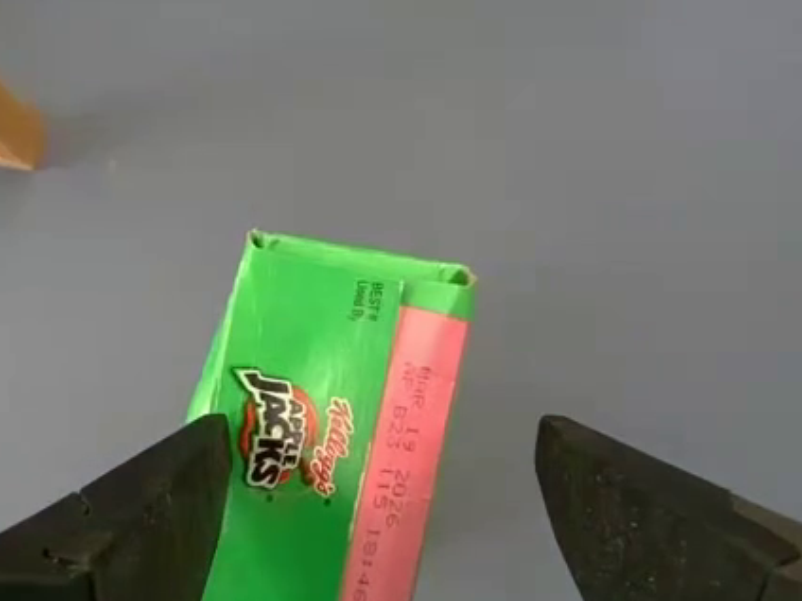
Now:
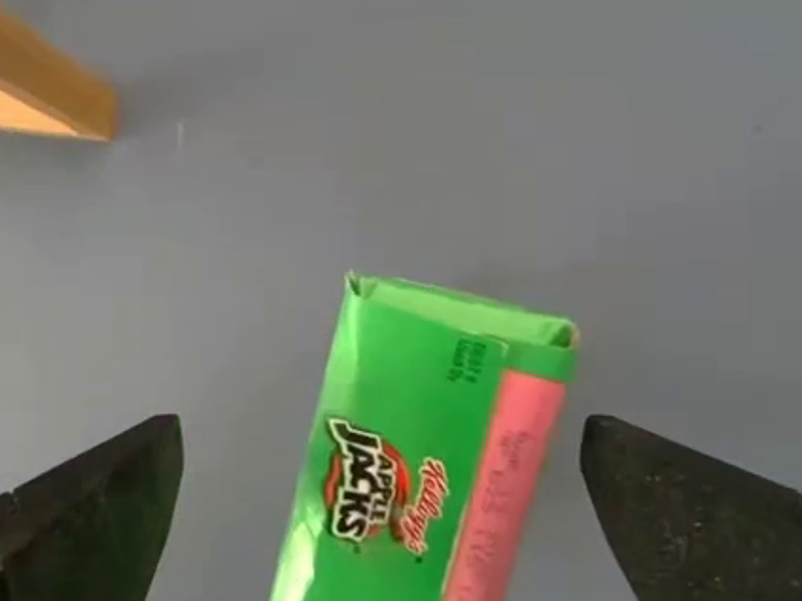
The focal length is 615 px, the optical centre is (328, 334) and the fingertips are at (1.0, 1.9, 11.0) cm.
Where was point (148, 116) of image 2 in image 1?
[78, 148]
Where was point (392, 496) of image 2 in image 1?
[302, 439]
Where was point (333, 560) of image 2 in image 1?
[247, 510]
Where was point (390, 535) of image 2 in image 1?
[300, 479]
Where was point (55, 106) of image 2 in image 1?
out of view
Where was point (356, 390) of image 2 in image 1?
[264, 340]
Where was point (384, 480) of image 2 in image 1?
[295, 424]
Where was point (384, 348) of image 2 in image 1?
[288, 296]
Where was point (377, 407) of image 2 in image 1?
[285, 353]
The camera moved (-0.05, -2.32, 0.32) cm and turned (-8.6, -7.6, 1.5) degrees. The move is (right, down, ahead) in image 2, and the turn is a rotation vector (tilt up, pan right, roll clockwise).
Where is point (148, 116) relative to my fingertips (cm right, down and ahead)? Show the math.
In image 1: (78, 148)
Lens distortion: small
Corrected for the turn = (78, 148) rotated by (8.6, 7.6, -1.5) degrees = (152, 59)
Disparity in y = 59 − 116 = -57 px
Pixels from centre = 59 − 334 = -275 px
Depth = (focal length × move down − pixels from centre × move ahead) ÷ disparity = (615 × (-2.32) − (-275) × 0.32) ÷ (-57) = (-1426.8 − (-88)) ÷ (-57) = -1338.8 ÷ (-57) = 23.5 cm
Right of the camera = (x − centre x) × depth ÷ focal length = (148 − 328) × 23.5 ÷ 615 = -6.9 cm
Down from the camera = (y − centre y) × depth ÷ focal length = (116 − 334) × 23.5 ÷ 615 = -8.3 cm
From the fingertips = (right, down, depth) − fingertips = (-6.9, -8.3, 23.5) − (1.0, 1.9, 11.0) = (-7.9, -10.2, 12.5) cm
Is that point where the fingertips would close? no
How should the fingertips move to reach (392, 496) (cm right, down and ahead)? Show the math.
In image 1: (302, 439)
Lens distortion: small
Corrected for the turn = (302, 439) rotated by (8.6, 7.6, -1.5) degrees = (385, 345)
Disparity in y = 345 − 496 = -151 px
Pixels from centre = 345 − 334 = 11 px
Depth = (focal length × move down − pixels from centre × move ahead) ÷ disparity = (615 × (-2.32) − 11 × 0.32) ÷ (-151) = (-1426.8 − 3.52) ÷ (-151) = -1430.32 ÷ (-151) = 9.5 cm
Right of the camera = (x − centre x) × depth ÷ focal length = (392 − 328) × 9.5 ÷ 615 = 1.0 cm
Down from the camera = (y − centre y) × depth ÷ focal length = (496 − 334) × 9.5 ÷ 615 = 2.5 cm
From the fingertips = (right, down, depth) − fingertips = (1.0, 2.5, 9.5) − (1.0, 1.9, 11.0) = (0.0, 0.6, -1.5) cm
Is that point where the fingertips would close? yes
